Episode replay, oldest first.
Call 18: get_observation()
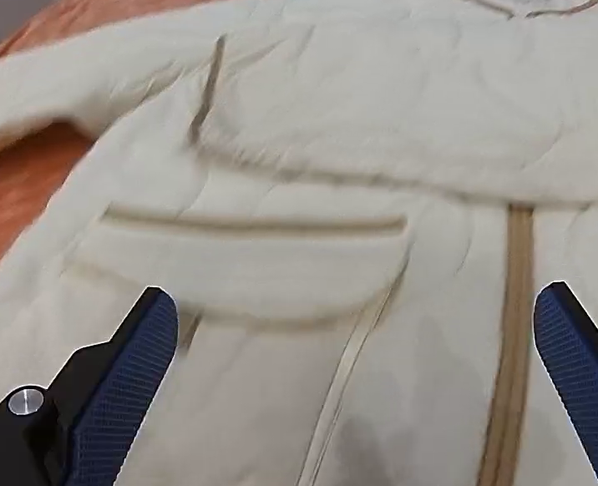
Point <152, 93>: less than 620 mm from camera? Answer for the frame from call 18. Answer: Yep
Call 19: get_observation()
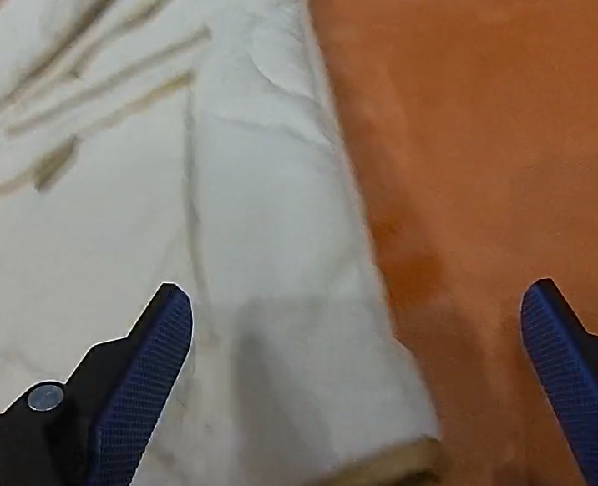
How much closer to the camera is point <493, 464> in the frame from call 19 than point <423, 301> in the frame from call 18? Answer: 79 mm
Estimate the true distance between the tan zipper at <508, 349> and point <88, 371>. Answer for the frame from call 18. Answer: 140 mm
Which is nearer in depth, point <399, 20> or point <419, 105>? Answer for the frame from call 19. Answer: Point <419, 105>
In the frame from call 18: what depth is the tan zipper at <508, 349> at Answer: 171 mm
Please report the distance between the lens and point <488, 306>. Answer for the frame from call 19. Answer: 136 mm
